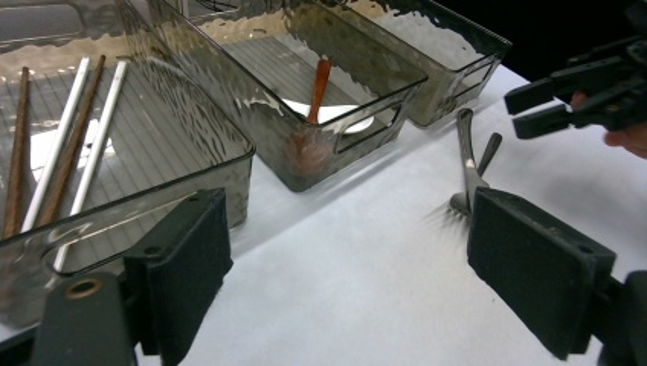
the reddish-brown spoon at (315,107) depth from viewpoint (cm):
34.2
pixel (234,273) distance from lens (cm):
23.0
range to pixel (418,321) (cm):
23.4
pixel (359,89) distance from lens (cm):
37.9
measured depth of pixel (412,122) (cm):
38.8
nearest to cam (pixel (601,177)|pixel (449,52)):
pixel (601,177)
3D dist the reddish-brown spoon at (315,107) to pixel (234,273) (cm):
18.8
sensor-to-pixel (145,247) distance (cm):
6.7
